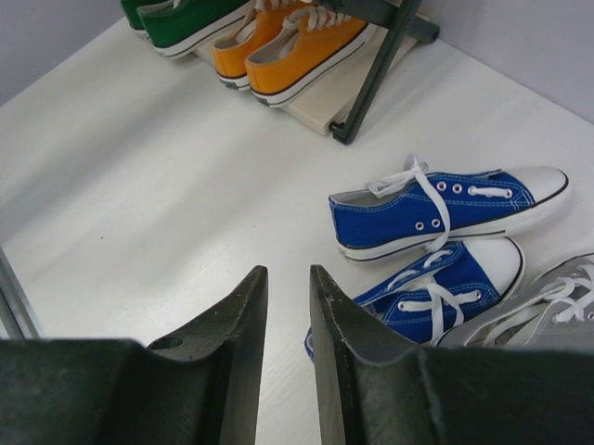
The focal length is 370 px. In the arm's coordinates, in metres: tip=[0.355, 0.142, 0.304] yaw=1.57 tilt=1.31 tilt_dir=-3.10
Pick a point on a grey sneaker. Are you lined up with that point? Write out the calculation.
Grey sneaker: pixel (549, 315)
Where the gripper would land, going straight down: (327, 349)
Error right in the picture ≈ 0.191 m
Error up in the picture ≈ 0.014 m
Picture right, in the arm's axes = (cos(yaw), sin(yaw)) = (cos(1.57), sin(1.57)) = (0.001, 1.000)
Picture up, in the arm's axes = (-sin(yaw), cos(yaw)) = (-1.000, 0.001)
Move = error right · picture right + error up · picture up = 0.191 · (0.001, 1.000) + 0.014 · (-1.000, 0.001) = (-0.014, 0.191) m
Goal = tip + move = (0.355, 0.142) + (-0.014, 0.191) = (0.341, 0.333) m
Distance to move = √((-0.014)² + 0.191²) = 0.192 m
Lined up (within 0.02 m)? 0.192 ≥ 0.02, so no
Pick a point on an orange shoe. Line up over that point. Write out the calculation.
Orange shoe: pixel (318, 37)
Where the gripper would land, going straight down: (327, 349)
Error right in the picture ≈ 0.006 m (measured parallel to the ground, though from here the point appears left of the landing spot)
Error up in the picture ≈ 0.388 m
Picture right, in the arm's axes = (cos(yaw), sin(yaw)) = (cos(1.57), sin(1.57)) = (0.001, 1.000)
Picture up, in the arm's axes = (-sin(yaw), cos(yaw)) = (-1.000, 0.001)
Move = error right · picture right + error up · picture up = 0.006 · (0.001, 1.000) + 0.388 · (-1.000, 0.001) = (-0.388, 0.006) m
Goal = tip + move = (0.355, 0.142) + (-0.388, 0.006) = (-0.033, 0.148) m
Distance to move = √((-0.388)² + 0.006²) = 0.388 m
Lined up to begin with (within 0.02 m)? 0.388 ≥ 0.02, so no
